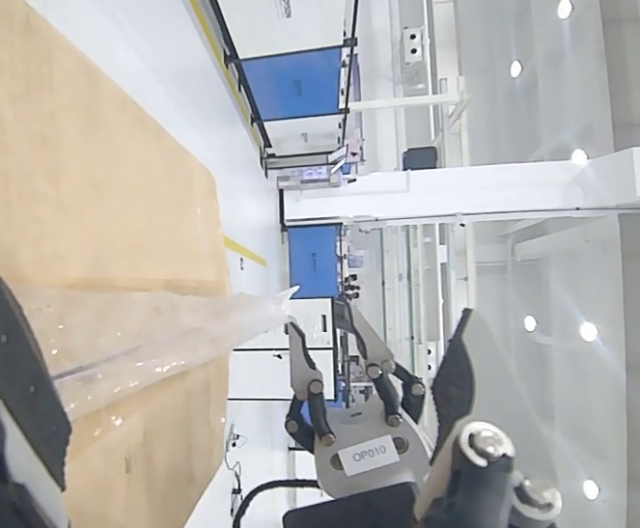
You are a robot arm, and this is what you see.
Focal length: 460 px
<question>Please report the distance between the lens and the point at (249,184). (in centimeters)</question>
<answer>Somewhere near 490 centimeters.</answer>
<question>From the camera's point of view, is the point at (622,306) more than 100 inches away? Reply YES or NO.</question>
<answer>YES</answer>
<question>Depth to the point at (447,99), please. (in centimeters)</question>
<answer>The depth is 682 centimeters.</answer>
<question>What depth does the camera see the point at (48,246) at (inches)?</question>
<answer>5 inches or so.</answer>
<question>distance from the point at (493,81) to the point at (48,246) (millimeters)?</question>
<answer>~7556 millimeters</answer>
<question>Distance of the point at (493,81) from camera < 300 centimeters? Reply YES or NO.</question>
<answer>NO</answer>
